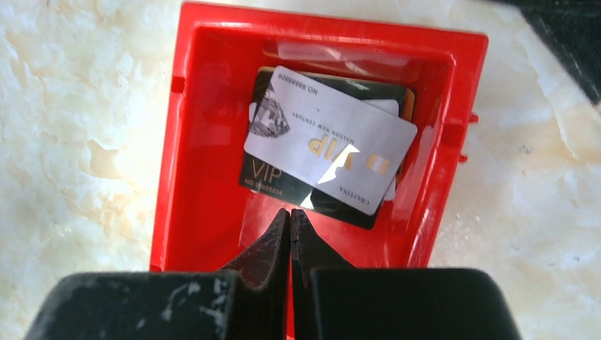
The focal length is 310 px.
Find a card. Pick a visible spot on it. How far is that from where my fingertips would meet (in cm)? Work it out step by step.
Where the fingertips would meet: pixel (292, 214), depth ≈ 14.9 cm
Card: pixel (322, 136), depth ≈ 17.1 cm
Forward = object depth − fingertip depth = 17.1 − 14.9 = 2.2 cm
Right of the fingertips ≈ 1.6 cm
Down from the fingertips ≈ -4.0 cm
Straight-line distance = √(forward² + right² + down²) = √(2.2² + 1.6² + (-4.0)²) = 4.8 cm
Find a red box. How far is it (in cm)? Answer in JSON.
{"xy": [232, 38], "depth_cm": 13.3}
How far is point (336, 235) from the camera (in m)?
0.19
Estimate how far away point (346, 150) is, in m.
0.17
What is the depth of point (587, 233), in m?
0.17
